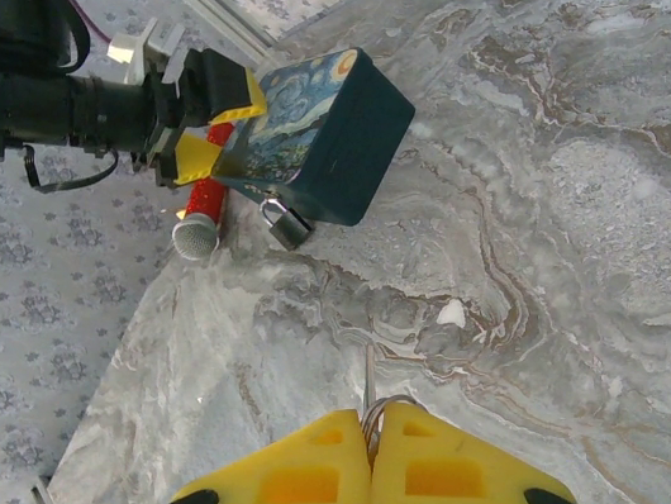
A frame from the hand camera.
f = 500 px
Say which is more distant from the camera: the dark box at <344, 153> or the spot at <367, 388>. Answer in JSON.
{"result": "dark box"}
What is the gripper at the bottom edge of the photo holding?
a metal ring with a thin metal piece
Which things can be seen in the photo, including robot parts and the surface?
box, padlock, microphone, metal ring, two yellow-tipped grippers, marbled tabletop
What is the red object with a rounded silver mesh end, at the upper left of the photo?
a microphone
